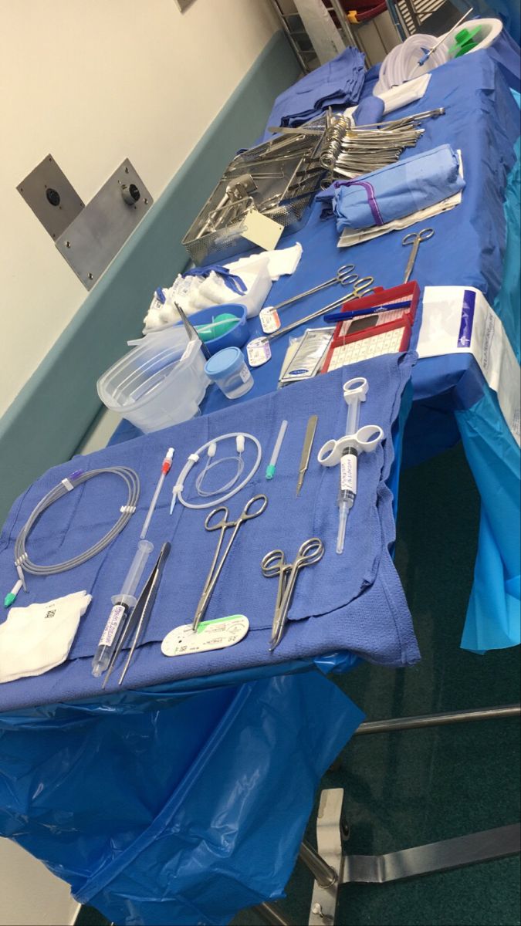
[request] The small syringe at column 348, row 464 vs the perforated steel basket, which is nearer the lens?
[reply] the small syringe
[request] The small syringe at column 348, row 464: how long?
[reply] 19 centimeters
[request] Find the distance between the small syringe at column 348, row 464 and the perforated steel basket at column 268, row 194.
[reply] 99 centimeters
[request] What is the longest dimension of the blue surgical towel at column 396, row 189?
[reply] 22 centimeters
